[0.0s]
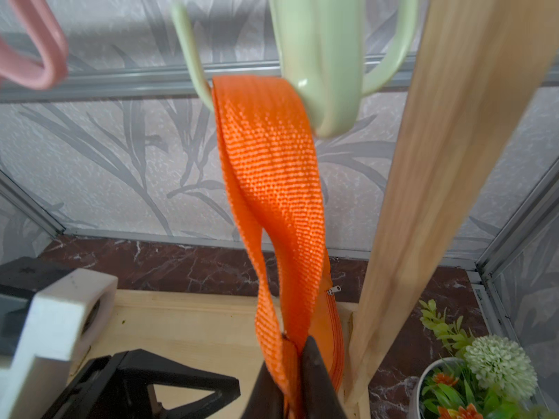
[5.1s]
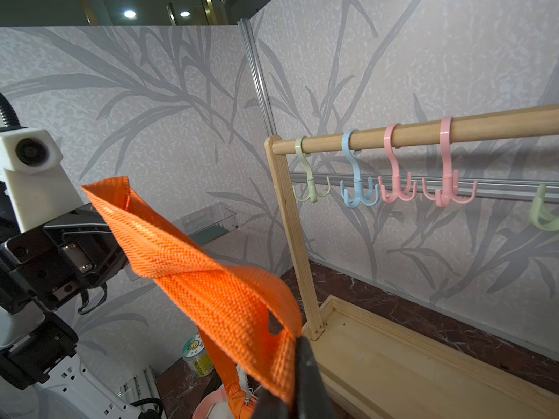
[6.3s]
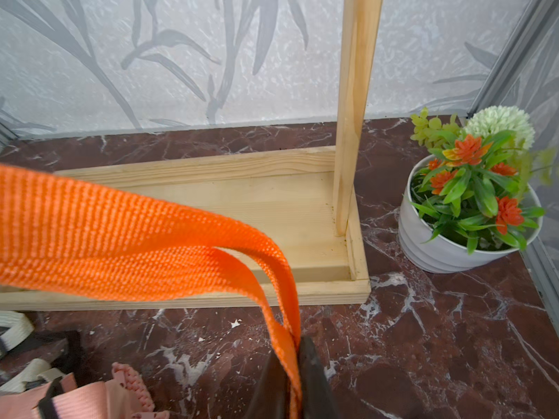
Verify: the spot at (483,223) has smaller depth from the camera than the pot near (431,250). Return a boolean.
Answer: true
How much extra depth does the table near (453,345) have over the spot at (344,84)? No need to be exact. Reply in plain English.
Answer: From the viewpoint, the table near (453,345) is farther than the spot at (344,84) by approximately 3 inches.
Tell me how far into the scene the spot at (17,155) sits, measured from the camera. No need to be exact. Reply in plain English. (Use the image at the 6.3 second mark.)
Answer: The distance from the camera to the spot at (17,155) is 25 inches.
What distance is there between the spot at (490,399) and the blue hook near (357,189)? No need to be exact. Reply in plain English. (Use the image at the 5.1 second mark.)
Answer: The blue hook near (357,189) lies at a distance from the spot at (490,399) of about 20 inches.
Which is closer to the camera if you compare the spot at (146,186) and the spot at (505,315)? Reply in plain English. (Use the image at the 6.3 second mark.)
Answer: Of the spot at (505,315) and the spot at (146,186), the one nearer the lens is the spot at (505,315).
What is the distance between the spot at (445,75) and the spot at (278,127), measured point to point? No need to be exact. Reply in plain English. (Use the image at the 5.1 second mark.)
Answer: From the spot at (445,75) to the spot at (278,127) it is 24 inches.
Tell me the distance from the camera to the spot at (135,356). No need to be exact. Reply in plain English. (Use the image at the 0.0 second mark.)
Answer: Relative to the camera, the spot at (135,356) sits at a depth of 7 inches.
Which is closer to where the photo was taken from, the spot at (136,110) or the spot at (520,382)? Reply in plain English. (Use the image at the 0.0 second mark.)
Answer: Of the spot at (136,110) and the spot at (520,382), the one in front from the camera's view is the spot at (520,382).
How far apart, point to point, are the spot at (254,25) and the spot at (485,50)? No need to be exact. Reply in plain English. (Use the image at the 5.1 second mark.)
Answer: The distance from the spot at (254,25) to the spot at (485,50) is 28 inches.
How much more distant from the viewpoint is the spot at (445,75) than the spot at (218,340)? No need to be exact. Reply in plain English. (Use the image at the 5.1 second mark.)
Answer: How much farther the spot at (445,75) is than the spot at (218,340) from the camera: 17 inches.
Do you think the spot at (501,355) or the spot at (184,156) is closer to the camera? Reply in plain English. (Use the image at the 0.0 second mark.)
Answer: Out of the spot at (501,355) and the spot at (184,156), closest to the camera is the spot at (501,355).
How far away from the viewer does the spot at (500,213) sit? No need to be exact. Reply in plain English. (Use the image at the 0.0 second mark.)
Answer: From the lens, the spot at (500,213) is about 17 inches away.
